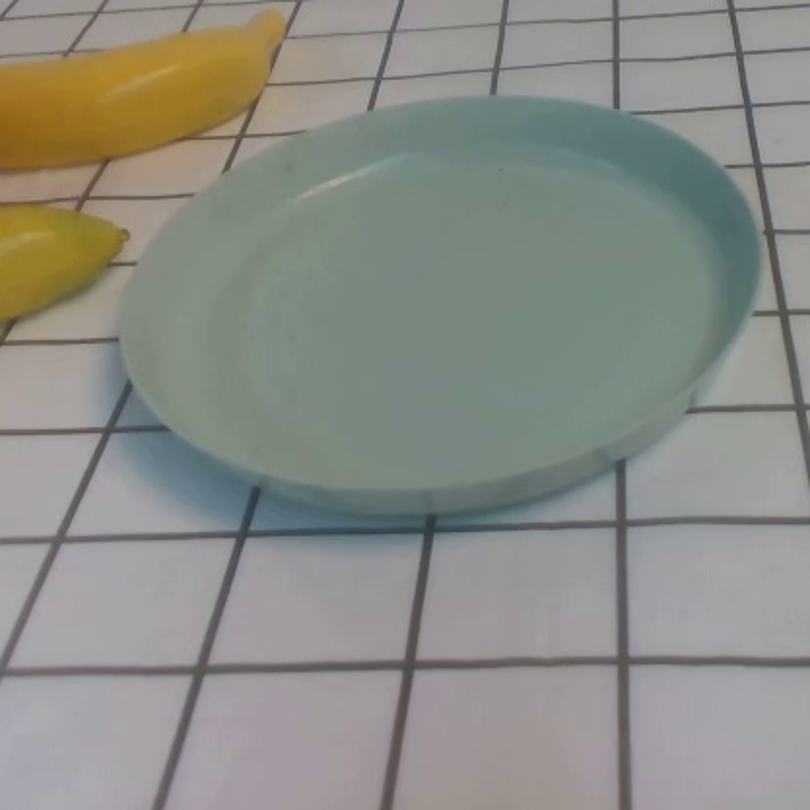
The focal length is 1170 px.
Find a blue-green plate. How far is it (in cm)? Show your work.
Location: (439, 294)
Edge pixels: (121, 305), (754, 305)
Size in pixels = 754 - 121 = 633 px
Physical size ≈ 18.8 cm
Depth = focal length × physical size / size in pixels = 1170 × 18.8 / 633 = 34.7 cm
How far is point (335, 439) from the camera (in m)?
0.33
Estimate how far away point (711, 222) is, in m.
0.38
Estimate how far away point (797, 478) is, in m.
0.30
